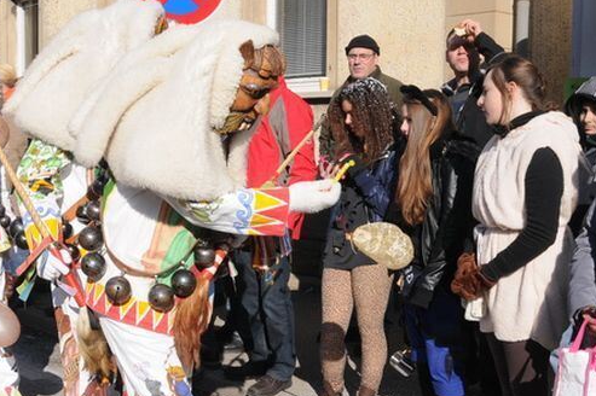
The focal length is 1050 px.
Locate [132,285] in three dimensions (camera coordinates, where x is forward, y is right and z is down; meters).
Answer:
(3.59, -0.57, 0.30)

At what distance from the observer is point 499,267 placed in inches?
167

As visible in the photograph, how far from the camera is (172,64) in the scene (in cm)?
340

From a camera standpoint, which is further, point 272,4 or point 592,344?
point 272,4

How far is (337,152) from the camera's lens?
17.8ft

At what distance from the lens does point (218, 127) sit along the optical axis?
3323 millimetres

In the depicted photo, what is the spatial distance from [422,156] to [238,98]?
78.7 inches

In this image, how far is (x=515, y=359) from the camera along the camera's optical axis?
14.1 feet

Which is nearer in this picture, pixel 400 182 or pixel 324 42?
pixel 400 182

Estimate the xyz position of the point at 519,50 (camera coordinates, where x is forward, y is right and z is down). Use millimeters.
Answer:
(8297, 1708, -1141)

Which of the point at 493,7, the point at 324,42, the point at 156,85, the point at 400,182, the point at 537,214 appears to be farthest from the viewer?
the point at 324,42

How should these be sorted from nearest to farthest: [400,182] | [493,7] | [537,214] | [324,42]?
[537,214]
[400,182]
[493,7]
[324,42]

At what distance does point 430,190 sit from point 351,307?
0.84 metres

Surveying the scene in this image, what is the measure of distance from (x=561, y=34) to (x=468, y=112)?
351cm

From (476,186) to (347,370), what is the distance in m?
2.71

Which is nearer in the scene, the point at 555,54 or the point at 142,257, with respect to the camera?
the point at 142,257

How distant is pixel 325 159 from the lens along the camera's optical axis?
550 centimetres

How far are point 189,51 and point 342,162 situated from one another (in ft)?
6.29

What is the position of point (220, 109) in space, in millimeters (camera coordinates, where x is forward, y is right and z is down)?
(3288, -243, -278)

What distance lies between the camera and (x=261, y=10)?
10661mm

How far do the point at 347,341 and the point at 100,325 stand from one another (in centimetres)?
391

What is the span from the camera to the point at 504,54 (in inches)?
178

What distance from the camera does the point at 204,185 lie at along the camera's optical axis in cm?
325
